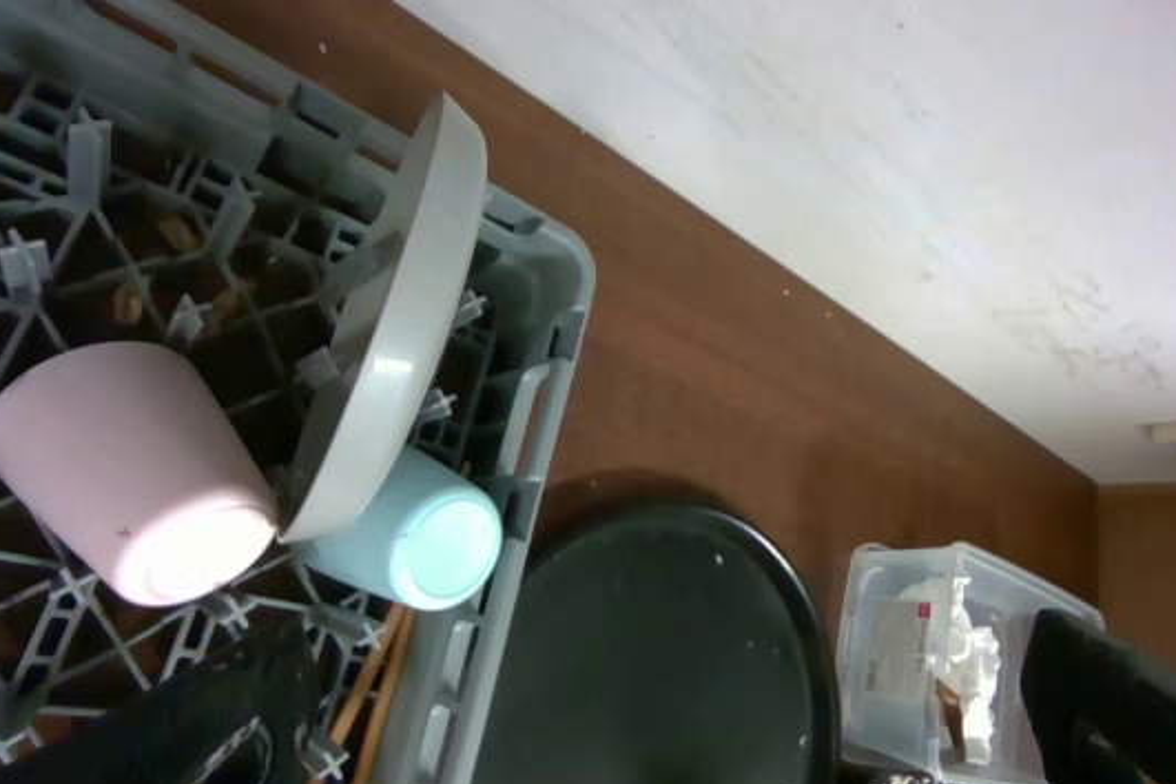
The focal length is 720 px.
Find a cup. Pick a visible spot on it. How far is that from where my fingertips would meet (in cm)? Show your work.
Where the fingertips would meet: at (667, 654), depth ≈ 9.5 cm
Cup: at (109, 441), depth ≈ 25.2 cm
Forward = object depth − fingertip depth = 25.2 − 9.5 = 15.7 cm
Right of the fingertips ≈ -19.9 cm
Down from the fingertips ≈ -1.9 cm
Straight-line distance = √(forward² + right² + down²) = √(15.7² + (-19.9)² + (-1.9)²) = 25.4 cm
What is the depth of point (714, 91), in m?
0.48
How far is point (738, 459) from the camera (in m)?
0.59
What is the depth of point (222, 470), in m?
0.27
